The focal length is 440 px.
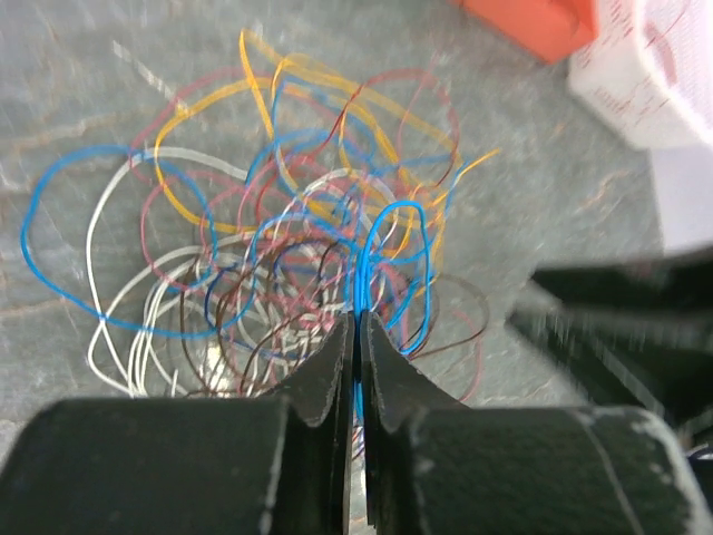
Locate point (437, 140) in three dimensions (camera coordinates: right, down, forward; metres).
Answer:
(0.069, -0.119, 0.405)

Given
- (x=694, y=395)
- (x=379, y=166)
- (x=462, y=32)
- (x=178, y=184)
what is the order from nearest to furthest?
(x=694, y=395)
(x=178, y=184)
(x=379, y=166)
(x=462, y=32)

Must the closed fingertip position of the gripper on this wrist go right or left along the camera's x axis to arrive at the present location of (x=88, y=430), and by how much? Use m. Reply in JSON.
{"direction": "left", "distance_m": 0.019}

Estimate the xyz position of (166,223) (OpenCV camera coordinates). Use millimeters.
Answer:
(-117, -27, 258)

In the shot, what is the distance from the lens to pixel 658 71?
0.467 m

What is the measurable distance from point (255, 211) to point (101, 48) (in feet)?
0.416

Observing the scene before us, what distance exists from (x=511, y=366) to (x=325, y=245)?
0.232 metres

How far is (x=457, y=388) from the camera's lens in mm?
378

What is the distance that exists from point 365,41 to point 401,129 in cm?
8.0

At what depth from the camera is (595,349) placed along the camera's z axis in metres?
0.199

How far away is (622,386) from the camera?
0.653ft

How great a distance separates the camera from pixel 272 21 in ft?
1.049

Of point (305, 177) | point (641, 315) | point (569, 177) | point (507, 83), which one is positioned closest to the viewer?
point (641, 315)

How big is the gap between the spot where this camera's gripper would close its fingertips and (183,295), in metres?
0.147

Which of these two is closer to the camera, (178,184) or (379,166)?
(178,184)

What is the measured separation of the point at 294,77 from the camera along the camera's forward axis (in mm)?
324

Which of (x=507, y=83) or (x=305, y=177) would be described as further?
(x=507, y=83)

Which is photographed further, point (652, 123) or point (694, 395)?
point (652, 123)

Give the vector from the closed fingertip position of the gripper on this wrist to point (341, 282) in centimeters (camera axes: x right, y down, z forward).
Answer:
(-1.4, -0.9, 16.8)

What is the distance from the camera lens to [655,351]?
0.607ft

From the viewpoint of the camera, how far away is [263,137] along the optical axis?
0.303 meters

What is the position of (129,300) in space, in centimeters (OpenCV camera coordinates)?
(-13.0, 1.7, 24.1)

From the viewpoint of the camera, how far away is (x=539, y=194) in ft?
1.616

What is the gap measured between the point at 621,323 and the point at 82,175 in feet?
0.920

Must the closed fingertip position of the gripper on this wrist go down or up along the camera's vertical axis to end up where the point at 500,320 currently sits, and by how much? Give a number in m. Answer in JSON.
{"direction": "down", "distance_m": 0.031}

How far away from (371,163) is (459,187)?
104 mm

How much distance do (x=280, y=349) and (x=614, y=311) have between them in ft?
0.661
